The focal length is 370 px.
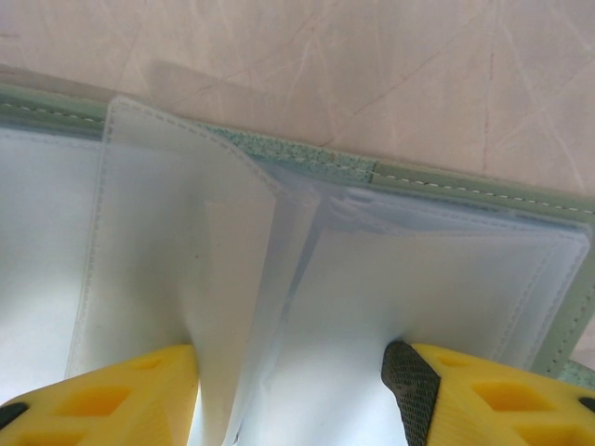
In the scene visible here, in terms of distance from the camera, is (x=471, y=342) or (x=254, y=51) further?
(x=471, y=342)

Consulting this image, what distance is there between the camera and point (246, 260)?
0.08 meters

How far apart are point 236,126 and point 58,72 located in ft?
0.12

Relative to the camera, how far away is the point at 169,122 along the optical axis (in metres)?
0.07

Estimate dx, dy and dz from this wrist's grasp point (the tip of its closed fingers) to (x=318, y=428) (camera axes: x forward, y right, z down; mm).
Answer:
(4, 5, 20)

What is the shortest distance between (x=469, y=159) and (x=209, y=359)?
0.07 metres

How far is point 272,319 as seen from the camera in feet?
0.27

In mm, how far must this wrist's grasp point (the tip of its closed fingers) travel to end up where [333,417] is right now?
18

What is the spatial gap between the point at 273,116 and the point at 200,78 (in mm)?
16

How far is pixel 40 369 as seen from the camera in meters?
0.09

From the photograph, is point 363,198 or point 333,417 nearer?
point 363,198

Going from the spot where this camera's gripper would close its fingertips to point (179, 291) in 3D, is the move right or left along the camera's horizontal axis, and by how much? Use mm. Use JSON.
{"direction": "left", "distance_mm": 27}

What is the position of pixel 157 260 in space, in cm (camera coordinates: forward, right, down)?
(8.0, -3.0, 0.8)

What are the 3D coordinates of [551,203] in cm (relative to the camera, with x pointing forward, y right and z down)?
(7.8, 5.5, -0.4)

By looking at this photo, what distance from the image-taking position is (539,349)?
9.3 centimetres

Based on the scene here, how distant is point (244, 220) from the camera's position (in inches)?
3.02

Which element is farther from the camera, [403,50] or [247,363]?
[247,363]

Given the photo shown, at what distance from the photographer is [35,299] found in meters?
0.08

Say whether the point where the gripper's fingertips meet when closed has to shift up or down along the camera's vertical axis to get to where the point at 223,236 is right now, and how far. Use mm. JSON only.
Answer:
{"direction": "up", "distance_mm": 32}

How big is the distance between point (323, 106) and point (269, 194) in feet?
0.07

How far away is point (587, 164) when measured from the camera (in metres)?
0.07

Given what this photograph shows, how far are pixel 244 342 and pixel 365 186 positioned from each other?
1.80 inches

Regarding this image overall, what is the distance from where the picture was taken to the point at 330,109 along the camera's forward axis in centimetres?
7.1

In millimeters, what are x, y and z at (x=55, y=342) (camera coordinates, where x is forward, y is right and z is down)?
(87, -57, 28)

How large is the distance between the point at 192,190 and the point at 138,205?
0.01 m
